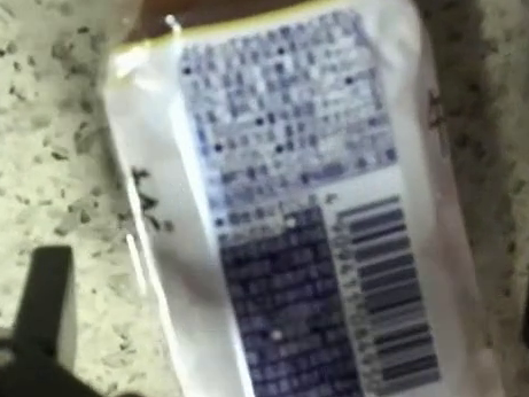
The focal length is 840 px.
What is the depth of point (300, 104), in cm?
14.4
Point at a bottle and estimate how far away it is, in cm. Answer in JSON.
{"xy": [269, 70], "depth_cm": 14.3}
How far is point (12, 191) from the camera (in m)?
0.203
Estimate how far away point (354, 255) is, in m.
0.149
